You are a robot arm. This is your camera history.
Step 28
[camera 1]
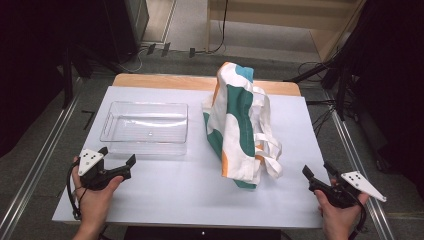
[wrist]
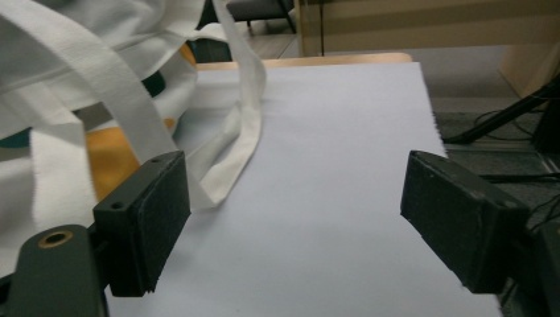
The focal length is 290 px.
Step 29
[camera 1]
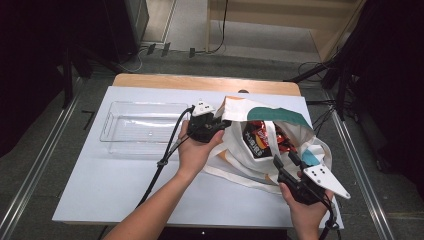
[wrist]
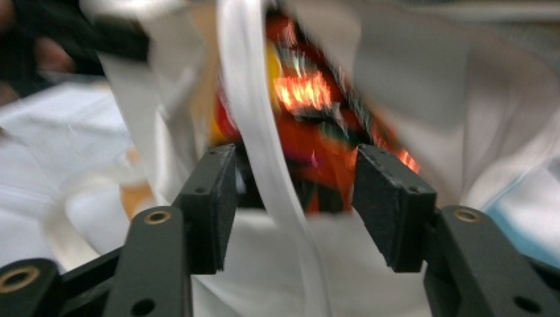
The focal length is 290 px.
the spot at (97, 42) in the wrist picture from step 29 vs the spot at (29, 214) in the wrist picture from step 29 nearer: spot at (97, 42) in the wrist picture from step 29
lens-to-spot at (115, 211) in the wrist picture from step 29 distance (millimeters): 295
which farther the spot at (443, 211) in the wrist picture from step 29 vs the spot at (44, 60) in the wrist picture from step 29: spot at (44, 60) in the wrist picture from step 29
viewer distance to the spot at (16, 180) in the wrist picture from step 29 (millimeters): 353
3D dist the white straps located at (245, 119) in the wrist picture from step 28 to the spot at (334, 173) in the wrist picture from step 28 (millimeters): 118
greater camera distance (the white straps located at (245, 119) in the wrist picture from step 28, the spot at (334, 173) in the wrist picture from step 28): white straps located at (245, 119) in the wrist picture from step 28
